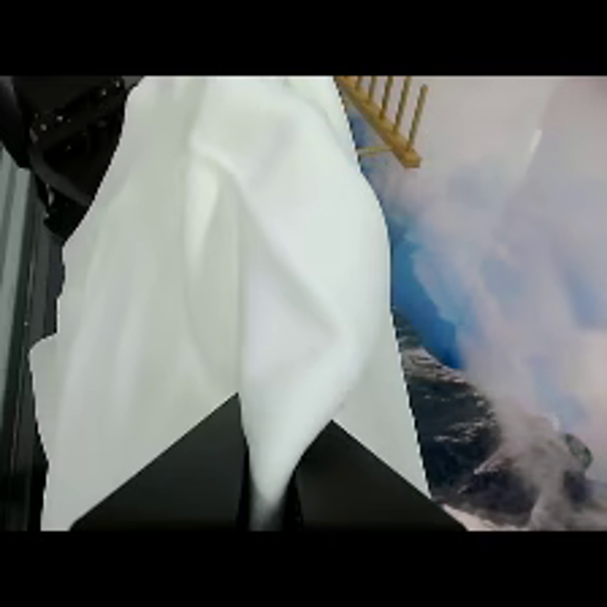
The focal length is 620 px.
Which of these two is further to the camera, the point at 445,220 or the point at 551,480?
the point at 445,220

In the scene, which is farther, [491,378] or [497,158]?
[497,158]

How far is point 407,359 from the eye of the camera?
625mm

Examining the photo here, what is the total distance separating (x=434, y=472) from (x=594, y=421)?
0.170 metres

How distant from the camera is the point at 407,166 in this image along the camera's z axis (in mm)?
830

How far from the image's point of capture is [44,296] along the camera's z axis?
62.3 centimetres

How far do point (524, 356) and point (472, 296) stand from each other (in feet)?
0.298

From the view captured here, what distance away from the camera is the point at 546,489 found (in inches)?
20.66

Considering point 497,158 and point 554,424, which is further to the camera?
point 497,158

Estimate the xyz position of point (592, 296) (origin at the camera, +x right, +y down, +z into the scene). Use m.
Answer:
(0.369, -0.044, 0.698)

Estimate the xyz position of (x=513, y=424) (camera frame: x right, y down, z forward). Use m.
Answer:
(0.230, 0.081, 0.572)

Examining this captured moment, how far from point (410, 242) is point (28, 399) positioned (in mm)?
461

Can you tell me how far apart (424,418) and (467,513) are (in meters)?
0.097

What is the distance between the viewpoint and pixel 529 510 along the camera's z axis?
1.675 feet

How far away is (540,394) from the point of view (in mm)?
599

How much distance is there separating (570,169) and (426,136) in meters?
0.204

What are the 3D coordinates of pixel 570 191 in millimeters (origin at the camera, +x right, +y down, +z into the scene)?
(414, -195, 839)

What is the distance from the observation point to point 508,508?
0.512 metres

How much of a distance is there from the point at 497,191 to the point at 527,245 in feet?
0.368

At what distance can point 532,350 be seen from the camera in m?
0.637

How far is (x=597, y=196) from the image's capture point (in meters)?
0.835
